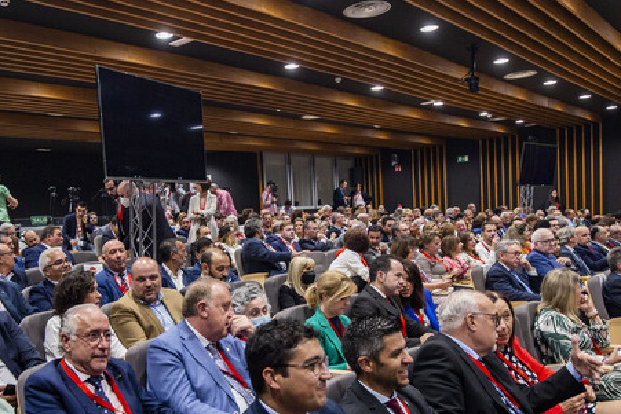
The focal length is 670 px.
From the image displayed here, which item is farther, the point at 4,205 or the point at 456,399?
the point at 4,205

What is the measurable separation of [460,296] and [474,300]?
3.1 inches

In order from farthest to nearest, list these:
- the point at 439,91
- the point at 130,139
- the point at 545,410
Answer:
the point at 439,91, the point at 130,139, the point at 545,410

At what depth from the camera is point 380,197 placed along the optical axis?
2194 centimetres

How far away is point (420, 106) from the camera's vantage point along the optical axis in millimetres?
14207

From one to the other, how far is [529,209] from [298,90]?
6158mm

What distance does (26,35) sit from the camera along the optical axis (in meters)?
6.86

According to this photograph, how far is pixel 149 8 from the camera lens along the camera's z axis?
6.33 m

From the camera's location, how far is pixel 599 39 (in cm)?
950

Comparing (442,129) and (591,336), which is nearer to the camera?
(591,336)

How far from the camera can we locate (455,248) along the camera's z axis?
700cm

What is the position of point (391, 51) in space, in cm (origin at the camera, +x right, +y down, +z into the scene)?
(96, -192, 911)

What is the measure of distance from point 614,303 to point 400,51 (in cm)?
486

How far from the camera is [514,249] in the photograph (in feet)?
19.3

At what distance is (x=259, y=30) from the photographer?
7.49 metres

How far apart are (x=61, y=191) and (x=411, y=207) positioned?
10376mm

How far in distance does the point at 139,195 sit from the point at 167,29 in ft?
8.08

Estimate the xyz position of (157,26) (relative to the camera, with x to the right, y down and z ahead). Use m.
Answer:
(-1.57, -1.80, 6.90)

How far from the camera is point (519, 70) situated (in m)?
11.6

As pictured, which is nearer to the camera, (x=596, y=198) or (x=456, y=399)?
(x=456, y=399)

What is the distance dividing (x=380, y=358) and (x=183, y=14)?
515 cm

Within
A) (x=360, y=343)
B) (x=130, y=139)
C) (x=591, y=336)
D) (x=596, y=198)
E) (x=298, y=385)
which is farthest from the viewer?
(x=596, y=198)

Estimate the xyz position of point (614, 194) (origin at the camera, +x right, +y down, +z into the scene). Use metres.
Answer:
(7.26, -0.17, 18.02)
